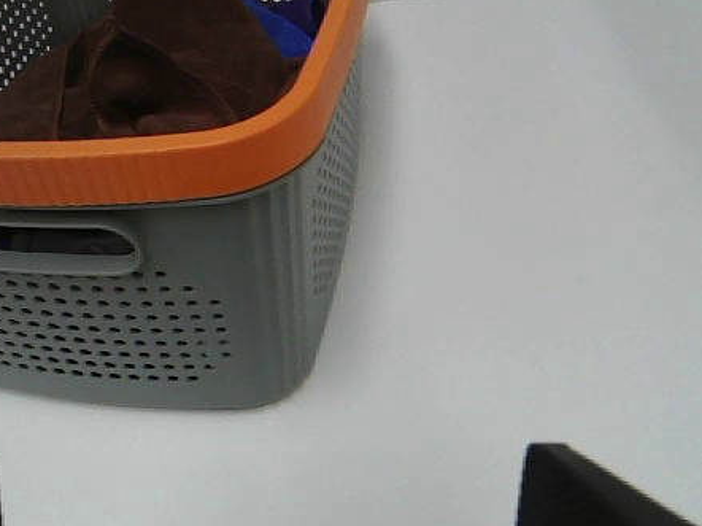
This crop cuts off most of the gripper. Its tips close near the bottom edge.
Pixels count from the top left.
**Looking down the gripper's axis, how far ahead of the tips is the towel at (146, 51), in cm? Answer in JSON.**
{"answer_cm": 37.7}

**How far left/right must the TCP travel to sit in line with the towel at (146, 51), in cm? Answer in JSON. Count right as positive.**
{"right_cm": -5.6}

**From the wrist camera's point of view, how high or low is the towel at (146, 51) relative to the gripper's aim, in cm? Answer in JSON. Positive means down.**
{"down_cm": -4.6}

